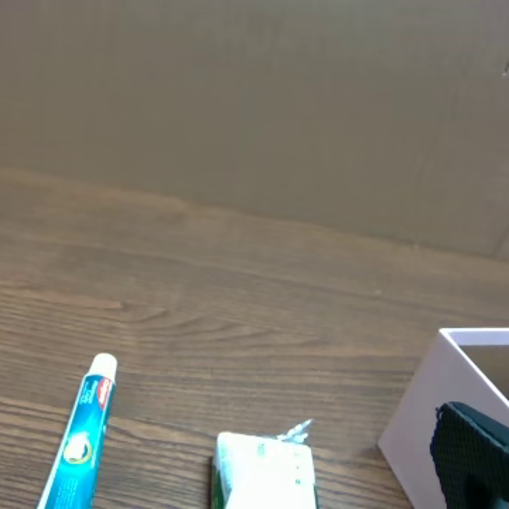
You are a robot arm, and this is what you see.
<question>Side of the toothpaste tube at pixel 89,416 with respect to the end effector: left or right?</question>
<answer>left</answer>
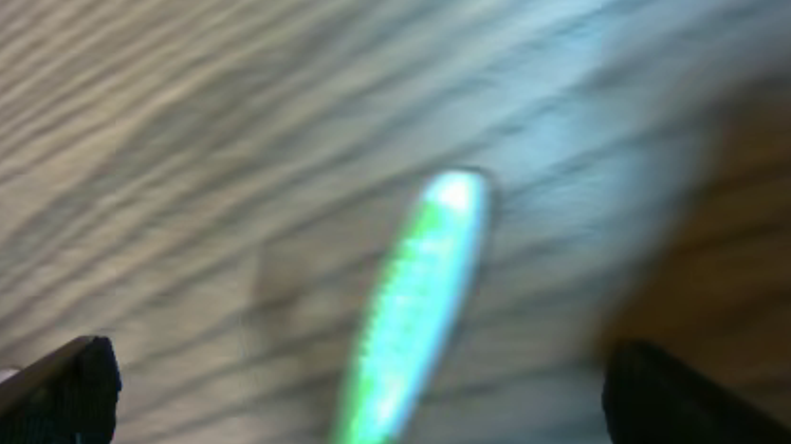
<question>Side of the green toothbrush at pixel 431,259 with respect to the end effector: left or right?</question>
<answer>right</answer>
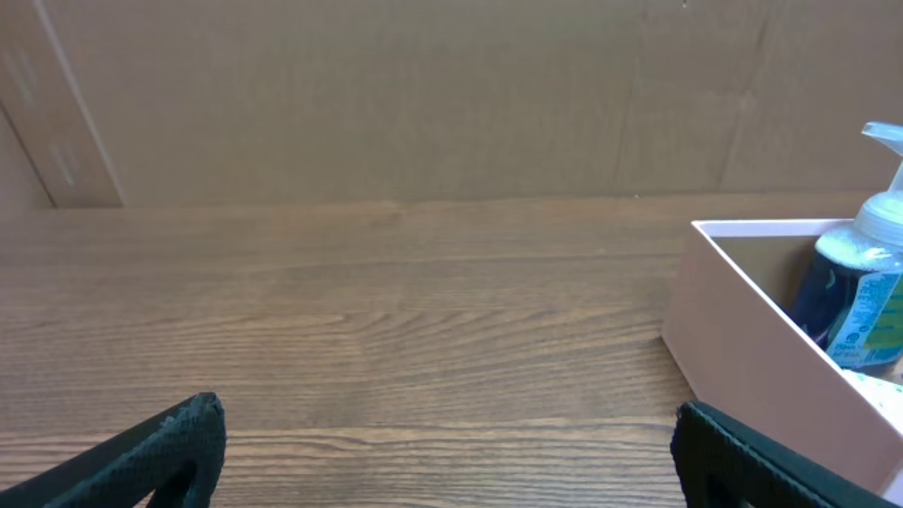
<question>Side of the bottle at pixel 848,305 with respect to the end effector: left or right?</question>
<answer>right</answer>
